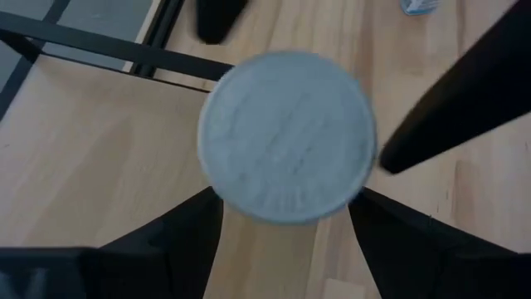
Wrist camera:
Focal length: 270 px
Is the white cap positioned less than 10 cm from the arm's fingertips? True or false?
true

